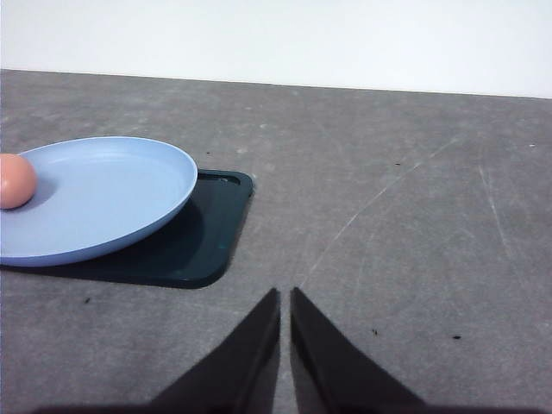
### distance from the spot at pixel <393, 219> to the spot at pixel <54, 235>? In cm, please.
roughly 29.3 cm

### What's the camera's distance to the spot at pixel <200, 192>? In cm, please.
Somewhere near 38.7 cm.

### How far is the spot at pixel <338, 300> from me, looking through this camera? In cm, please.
It's 28.1 cm away.

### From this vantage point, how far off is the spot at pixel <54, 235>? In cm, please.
That's 31.7 cm.

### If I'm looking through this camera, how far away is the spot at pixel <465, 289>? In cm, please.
Maybe 29.4 cm.

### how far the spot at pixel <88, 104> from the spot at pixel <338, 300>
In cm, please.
approx 50.4 cm

